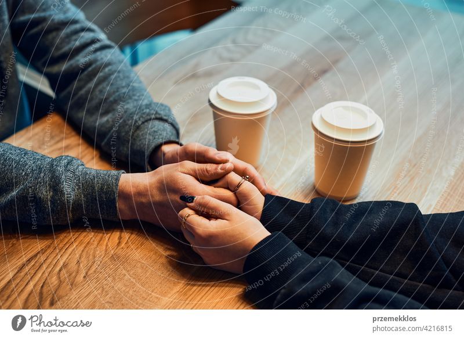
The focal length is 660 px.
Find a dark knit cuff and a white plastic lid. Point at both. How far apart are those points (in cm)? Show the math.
Dark knit cuff: pixel (271, 267), depth ≈ 71.9 cm
White plastic lid: pixel (348, 121), depth ≈ 80.7 cm
Difference across the image ≈ 19.4 cm
Depth difference = 80.7 - 71.9 = 8.8 cm
Total distance = √(difference across the image² + depth difference²) = √(19.4² + 8.8²) = 21.3 cm
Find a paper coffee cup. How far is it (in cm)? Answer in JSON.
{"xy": [344, 147], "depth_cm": 79.9}
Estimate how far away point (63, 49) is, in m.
0.971
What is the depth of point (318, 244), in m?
0.766
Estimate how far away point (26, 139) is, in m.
0.941
